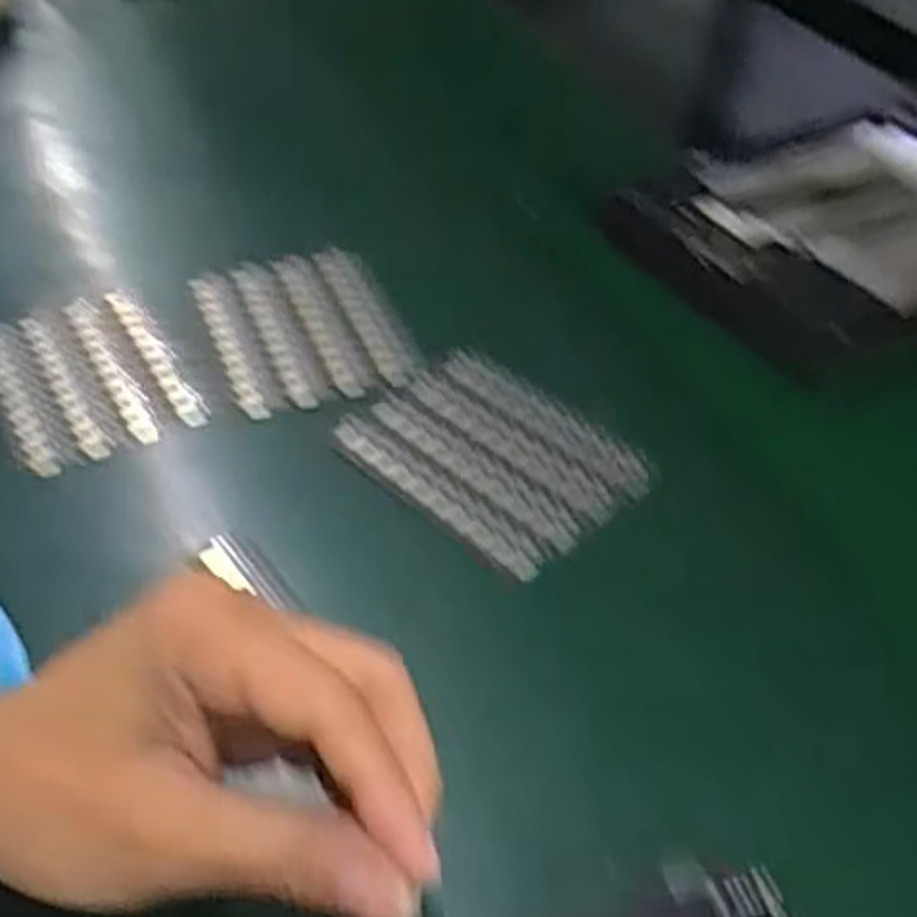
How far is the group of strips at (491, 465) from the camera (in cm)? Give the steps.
Endpoints: (333, 429), (649, 484)
True span ~ 12.4 cm
Span in the image = sqrt((649 - 333)**2 + (484 - 429)**2) = 321 px
Focal length ~ 1090 px
Depth = focal length * true span / span in the image = 1090 * 12.4 / 321 = 42.1 cm
